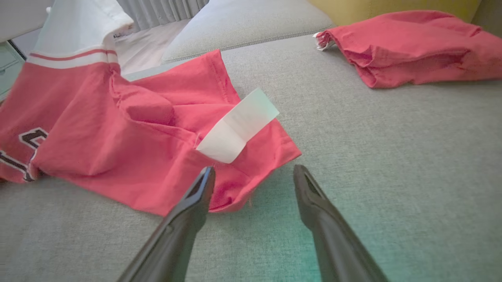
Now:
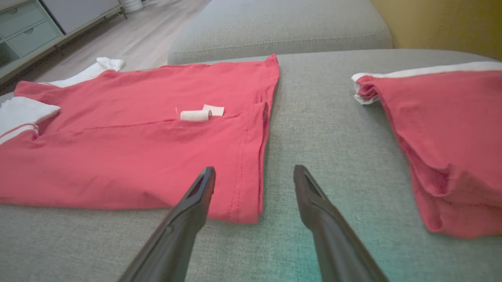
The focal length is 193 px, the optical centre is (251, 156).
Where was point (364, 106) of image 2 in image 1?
[324, 53]
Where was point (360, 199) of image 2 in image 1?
[331, 85]
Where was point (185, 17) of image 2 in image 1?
[157, 48]
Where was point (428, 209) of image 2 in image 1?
[368, 80]
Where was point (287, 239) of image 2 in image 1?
[293, 107]
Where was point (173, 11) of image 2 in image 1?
[144, 44]
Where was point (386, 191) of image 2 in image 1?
[344, 80]
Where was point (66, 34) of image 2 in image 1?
hidden
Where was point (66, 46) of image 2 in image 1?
hidden
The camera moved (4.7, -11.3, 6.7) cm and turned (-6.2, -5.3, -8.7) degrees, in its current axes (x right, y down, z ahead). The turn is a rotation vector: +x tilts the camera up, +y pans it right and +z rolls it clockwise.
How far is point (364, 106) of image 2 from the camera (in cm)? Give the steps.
Same point in image 1: (324, 53)
Lens distortion: small
With the camera's turn undone = (324, 53) rotated by (6.2, 5.3, 8.7) degrees = (369, 34)
Disparity in y = 34 - 106 = -72 px
Pixels from centre = 34 - 156 = -122 px
Depth = (focal length · move down - pixels from centre · move ahead) / disparity = (193 · (-11.3) - (-122) · 6.7) / (-72) = (-2180.9 - (-817.4)) / (-72) = -1363.5 / (-72) = 18.9 cm
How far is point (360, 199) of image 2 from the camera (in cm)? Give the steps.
Same point in image 1: (331, 85)
Lens distortion: small
With the camera's turn undone = (331, 85) rotated by (6.2, 5.3, 8.7) degrees = (370, 72)
Disparity in y = 72 - 199 = -127 px
Pixels from centre = 72 - 156 = -84 px
Depth = (focal length · move down - pixels from centre · move ahead) / disparity = (193 · (-11.3) - (-84) · 6.7) / (-127) = (-2180.9 - (-562.8)) / (-127) = -1618.1 / (-127) = 12.7 cm
